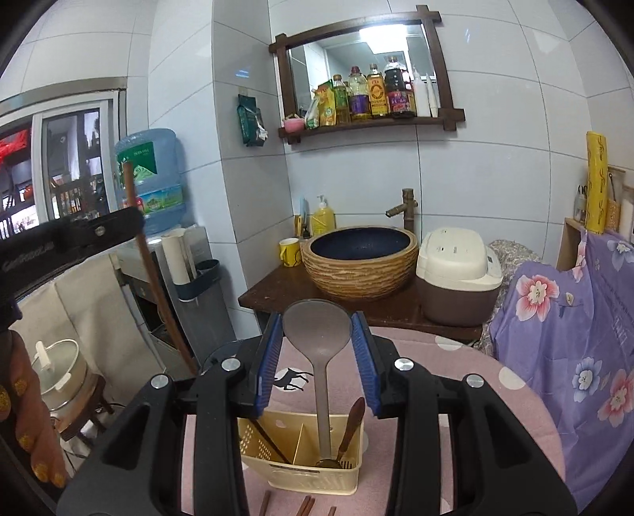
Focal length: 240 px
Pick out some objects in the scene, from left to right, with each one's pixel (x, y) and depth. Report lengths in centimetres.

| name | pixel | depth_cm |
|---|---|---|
| blue water jug | [151, 153] | 63.8 |
| yellow mug | [290, 255] | 103.4 |
| yellow soap bottle | [323, 221] | 103.3 |
| fork with wooden handle | [356, 414] | 21.0 |
| white and brown rice bin | [458, 280] | 46.8 |

